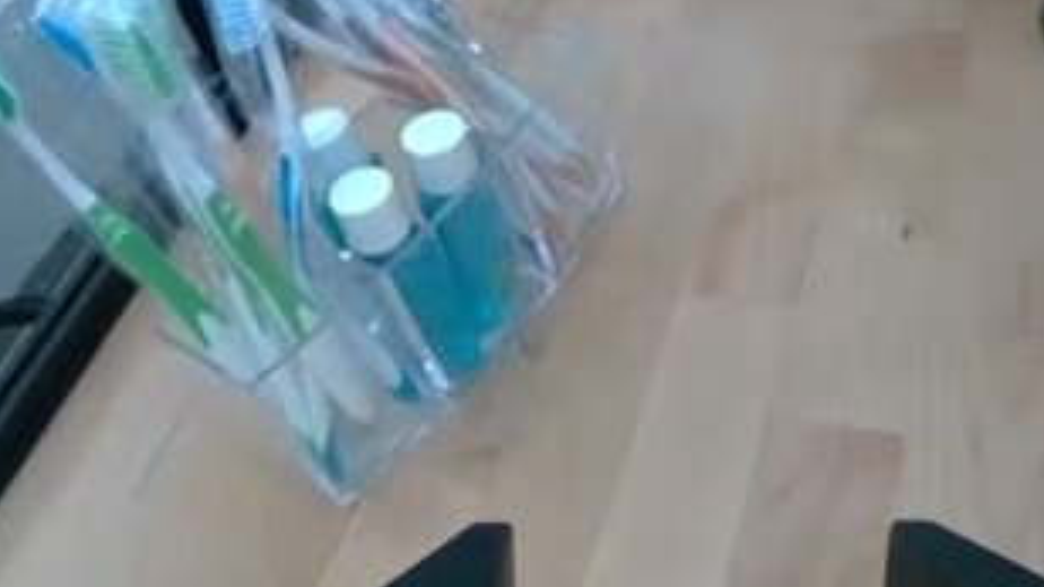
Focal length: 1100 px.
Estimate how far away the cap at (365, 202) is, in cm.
36.2
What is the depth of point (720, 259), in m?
0.441
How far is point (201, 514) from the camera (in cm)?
42.0
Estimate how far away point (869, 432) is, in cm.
37.9
